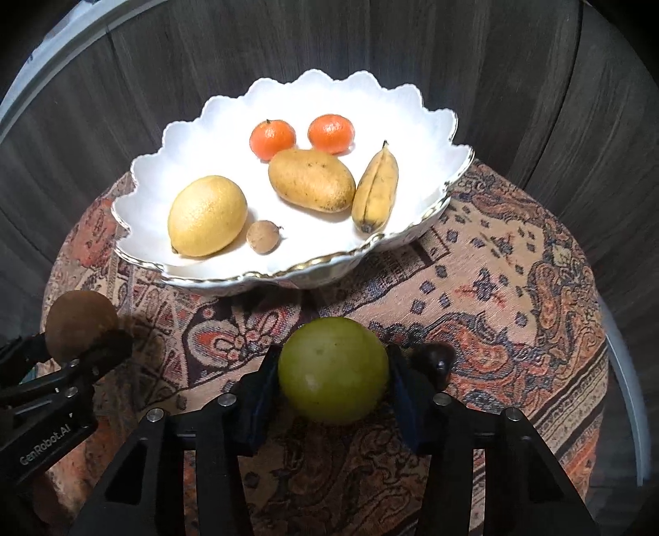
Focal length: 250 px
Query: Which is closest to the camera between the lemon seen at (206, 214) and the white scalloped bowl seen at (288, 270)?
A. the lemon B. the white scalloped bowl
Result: B. the white scalloped bowl
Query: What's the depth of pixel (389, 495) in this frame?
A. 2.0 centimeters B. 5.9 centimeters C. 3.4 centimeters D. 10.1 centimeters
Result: D. 10.1 centimeters
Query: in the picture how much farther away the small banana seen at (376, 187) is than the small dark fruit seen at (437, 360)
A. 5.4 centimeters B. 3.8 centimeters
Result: B. 3.8 centimeters
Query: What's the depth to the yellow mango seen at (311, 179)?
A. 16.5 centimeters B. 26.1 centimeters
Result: A. 16.5 centimeters
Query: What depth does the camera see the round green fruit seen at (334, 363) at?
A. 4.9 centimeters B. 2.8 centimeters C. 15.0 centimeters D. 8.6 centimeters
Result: D. 8.6 centimeters
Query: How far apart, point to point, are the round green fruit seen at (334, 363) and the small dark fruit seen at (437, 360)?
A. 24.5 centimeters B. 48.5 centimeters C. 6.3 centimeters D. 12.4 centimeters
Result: C. 6.3 centimeters
